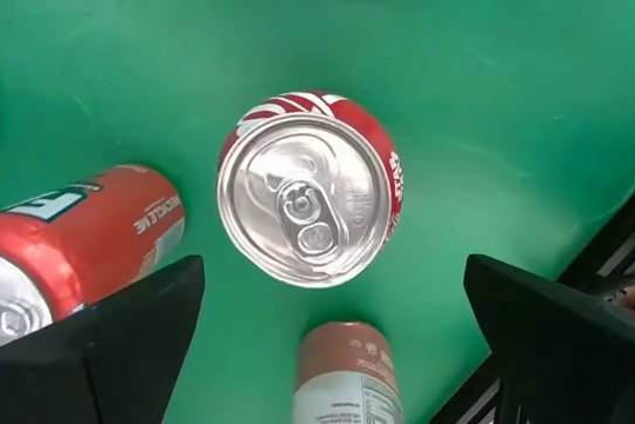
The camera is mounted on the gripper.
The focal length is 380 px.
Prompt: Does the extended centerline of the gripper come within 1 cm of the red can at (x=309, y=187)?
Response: no

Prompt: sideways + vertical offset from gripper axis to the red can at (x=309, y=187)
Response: left by 1.0 cm; up by 2.2 cm

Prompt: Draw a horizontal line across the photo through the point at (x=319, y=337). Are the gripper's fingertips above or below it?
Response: above

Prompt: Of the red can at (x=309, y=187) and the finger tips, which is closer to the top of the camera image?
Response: the red can at (x=309, y=187)

